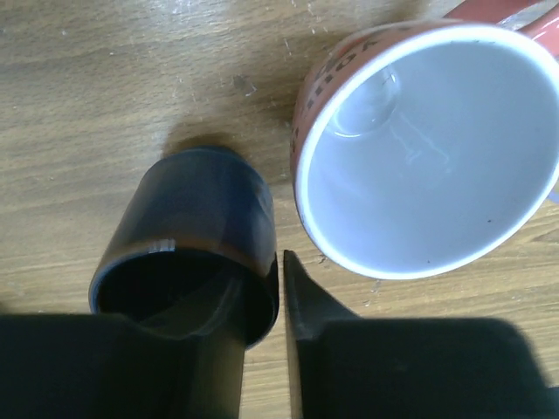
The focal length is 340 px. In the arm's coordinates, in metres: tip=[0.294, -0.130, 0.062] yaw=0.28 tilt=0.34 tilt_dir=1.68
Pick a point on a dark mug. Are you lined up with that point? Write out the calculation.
Dark mug: pixel (196, 220)
Where the gripper would land: (267, 256)
Error right in the picture: about -0.021 m
Error up in the picture: about 0.034 m
Picture right, in the arm's axes = (cos(yaw), sin(yaw)) = (cos(0.28), sin(0.28)) = (0.961, 0.276)
Picture up, in the arm's axes = (-sin(yaw), cos(yaw)) = (-0.276, 0.961)
Move = error right * picture right + error up * picture up = -0.021 * (0.961, 0.276) + 0.034 * (-0.276, 0.961) = (-0.030, 0.027) m
New position = tip + move = (0.294, -0.130) + (-0.030, 0.027) = (0.264, -0.103) m
Length of the move = sqrt((-0.030)^2 + 0.027^2) = 0.040 m
Lined up (within 0.02 m)? 0.040 >= 0.02, so no
